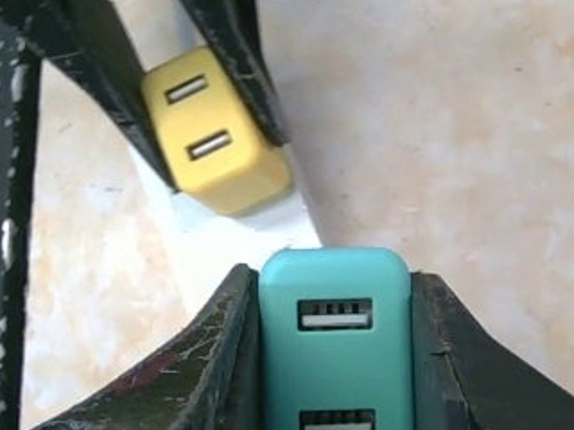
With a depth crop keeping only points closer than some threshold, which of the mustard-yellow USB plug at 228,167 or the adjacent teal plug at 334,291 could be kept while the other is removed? The adjacent teal plug
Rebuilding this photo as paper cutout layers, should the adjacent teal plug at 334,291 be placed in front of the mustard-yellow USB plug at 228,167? Yes
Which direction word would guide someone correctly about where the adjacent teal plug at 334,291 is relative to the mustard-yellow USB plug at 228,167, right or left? Right
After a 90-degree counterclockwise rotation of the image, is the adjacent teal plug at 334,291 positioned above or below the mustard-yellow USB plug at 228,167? Above
